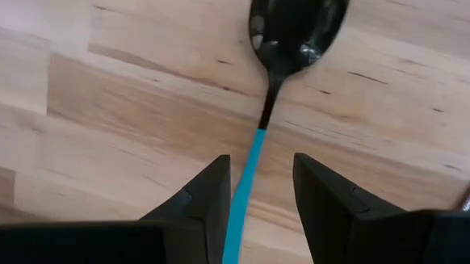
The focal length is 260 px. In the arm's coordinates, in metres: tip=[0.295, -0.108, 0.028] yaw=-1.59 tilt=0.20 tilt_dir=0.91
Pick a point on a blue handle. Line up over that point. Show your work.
Blue handle: at (250, 167)
Going straight down, the gripper lands at: (264, 138)
Gap right in the image ≈ -0.007 m
Gap up in the image ≈ -0.018 m
Image right, in the arm's axes = (cos(yaw), sin(yaw)) = (cos(-1.59), sin(-1.59)) = (-0.019, -1.000)
Image up, in the arm's axes = (-sin(yaw), cos(yaw)) = (1.000, -0.019)
Move = gap right × image right + gap up × image up = -0.007 × (-0.019, -1.000) + (-0.018) × (1.000, -0.019) = (-0.018, 0.007) m
Goal = tip + move = (0.295, -0.108) + (-0.018, 0.007) = (0.277, -0.101) m
Distance to move = √((-0.018)² + 0.007²) = 0.019 m
Already lined up (within 0.02 m)? 0.019 < 0.02, so yes
